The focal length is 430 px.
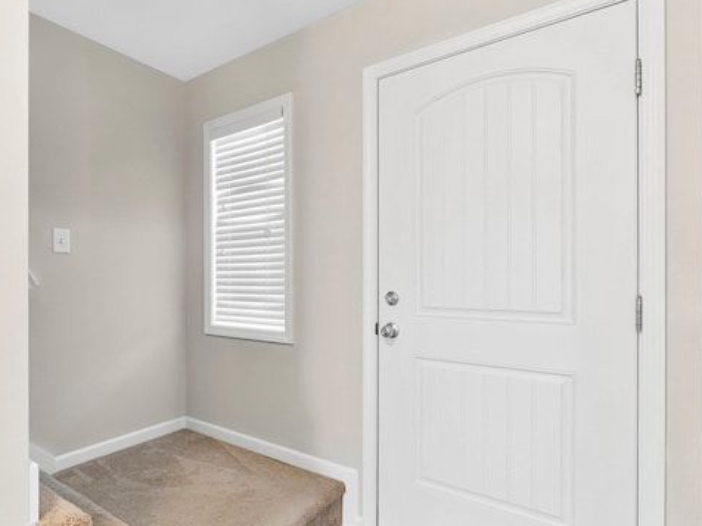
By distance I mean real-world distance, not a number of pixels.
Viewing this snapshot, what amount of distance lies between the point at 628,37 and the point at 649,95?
195mm

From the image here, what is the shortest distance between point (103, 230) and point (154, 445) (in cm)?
120

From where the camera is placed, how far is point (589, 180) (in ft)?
4.65

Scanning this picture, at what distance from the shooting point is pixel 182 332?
99.8 inches

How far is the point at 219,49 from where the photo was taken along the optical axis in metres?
2.25

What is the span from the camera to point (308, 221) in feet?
6.68

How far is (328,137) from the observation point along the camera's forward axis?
1976mm

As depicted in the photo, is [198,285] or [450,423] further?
[198,285]

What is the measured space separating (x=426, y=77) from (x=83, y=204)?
1.73 metres

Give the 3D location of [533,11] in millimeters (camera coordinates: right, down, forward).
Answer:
(606, -847, 1527)

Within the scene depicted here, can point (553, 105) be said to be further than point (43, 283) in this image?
No

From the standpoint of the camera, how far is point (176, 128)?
2.52 metres

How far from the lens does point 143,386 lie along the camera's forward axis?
2.30m

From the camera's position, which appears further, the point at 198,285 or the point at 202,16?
the point at 198,285

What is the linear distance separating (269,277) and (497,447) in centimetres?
128

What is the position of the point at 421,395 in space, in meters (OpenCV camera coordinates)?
(0.27, 0.53, 1.71)

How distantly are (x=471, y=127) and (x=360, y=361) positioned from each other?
3.39 ft

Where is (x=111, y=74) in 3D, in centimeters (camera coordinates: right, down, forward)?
(-128, -100, 221)

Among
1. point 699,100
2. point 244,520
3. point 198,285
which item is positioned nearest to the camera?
point 699,100

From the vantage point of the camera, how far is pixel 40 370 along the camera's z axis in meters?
1.88

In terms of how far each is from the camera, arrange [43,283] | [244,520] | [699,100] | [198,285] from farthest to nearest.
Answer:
[198,285], [43,283], [244,520], [699,100]

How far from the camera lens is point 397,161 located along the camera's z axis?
177cm

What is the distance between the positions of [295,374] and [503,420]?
3.17 ft
